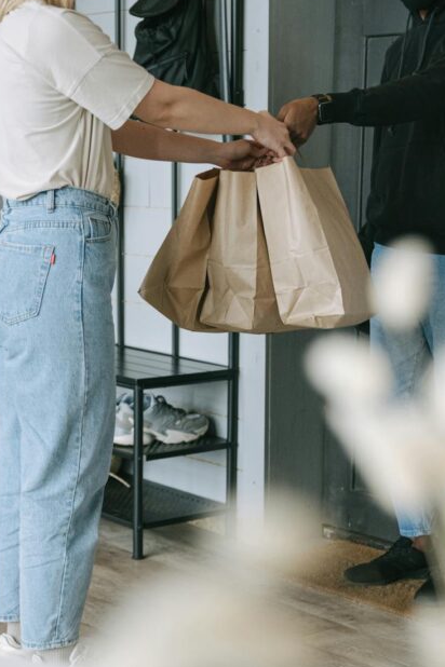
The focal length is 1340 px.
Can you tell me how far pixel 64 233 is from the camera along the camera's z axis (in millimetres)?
2575

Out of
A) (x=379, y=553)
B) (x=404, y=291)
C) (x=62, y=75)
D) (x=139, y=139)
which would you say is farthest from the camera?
(x=379, y=553)

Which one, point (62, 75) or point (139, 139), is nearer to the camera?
point (62, 75)

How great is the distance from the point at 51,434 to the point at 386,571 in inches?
57.9

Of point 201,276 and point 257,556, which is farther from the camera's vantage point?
point 201,276

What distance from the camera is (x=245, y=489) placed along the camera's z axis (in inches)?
167

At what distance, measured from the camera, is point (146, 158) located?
2975 mm

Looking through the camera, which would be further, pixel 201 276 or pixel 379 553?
pixel 379 553

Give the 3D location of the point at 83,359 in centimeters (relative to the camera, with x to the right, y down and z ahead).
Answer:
(-27, 5, 262)

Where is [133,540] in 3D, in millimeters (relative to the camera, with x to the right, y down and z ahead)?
(-278, 645, 4172)

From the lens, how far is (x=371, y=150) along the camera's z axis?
13.4 ft

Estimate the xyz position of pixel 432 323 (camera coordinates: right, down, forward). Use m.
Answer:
(0.56, -0.03, 3.59)

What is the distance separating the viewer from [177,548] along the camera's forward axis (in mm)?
4180

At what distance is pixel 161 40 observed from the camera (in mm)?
4244

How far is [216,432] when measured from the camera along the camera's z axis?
4378 mm

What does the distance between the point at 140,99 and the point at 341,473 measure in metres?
1.98

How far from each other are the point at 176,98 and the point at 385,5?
1.51 m

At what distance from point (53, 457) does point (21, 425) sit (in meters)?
0.11

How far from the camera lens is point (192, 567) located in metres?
3.96

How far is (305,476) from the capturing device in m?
4.26

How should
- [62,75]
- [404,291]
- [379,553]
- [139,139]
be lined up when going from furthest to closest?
[379,553]
[139,139]
[62,75]
[404,291]

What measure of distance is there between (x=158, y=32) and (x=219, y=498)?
150 centimetres

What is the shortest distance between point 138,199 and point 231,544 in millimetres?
1279
